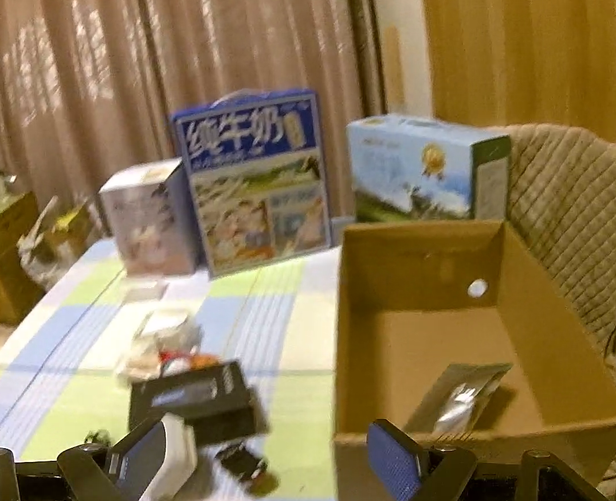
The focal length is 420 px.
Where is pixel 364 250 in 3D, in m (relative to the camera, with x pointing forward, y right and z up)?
(0.528, 0.069, 0.001)

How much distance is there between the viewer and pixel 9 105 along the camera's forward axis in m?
1.578

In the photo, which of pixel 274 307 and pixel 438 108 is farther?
pixel 438 108

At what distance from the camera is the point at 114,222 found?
0.685 m

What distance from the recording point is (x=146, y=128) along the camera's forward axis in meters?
1.613

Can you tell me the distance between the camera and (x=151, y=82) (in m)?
1.494

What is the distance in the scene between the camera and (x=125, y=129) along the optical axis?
5.364 ft

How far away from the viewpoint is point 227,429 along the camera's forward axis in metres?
0.388

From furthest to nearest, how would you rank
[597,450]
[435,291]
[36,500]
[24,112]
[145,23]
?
[24,112]
[145,23]
[435,291]
[597,450]
[36,500]

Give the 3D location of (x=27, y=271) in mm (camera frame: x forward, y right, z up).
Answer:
(1166, -890, -36)

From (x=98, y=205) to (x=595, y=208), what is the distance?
1841 mm

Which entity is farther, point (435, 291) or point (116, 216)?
point (116, 216)

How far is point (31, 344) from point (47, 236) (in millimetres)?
752

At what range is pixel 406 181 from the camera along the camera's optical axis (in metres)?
0.699

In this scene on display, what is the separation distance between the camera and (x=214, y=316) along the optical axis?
602 millimetres

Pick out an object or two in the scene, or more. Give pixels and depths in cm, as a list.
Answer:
- cardboard box (382, 323): 54.5 cm
- silver pouch (465, 397): 33.7 cm

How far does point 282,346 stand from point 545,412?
32.2 cm

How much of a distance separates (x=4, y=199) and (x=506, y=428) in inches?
65.86
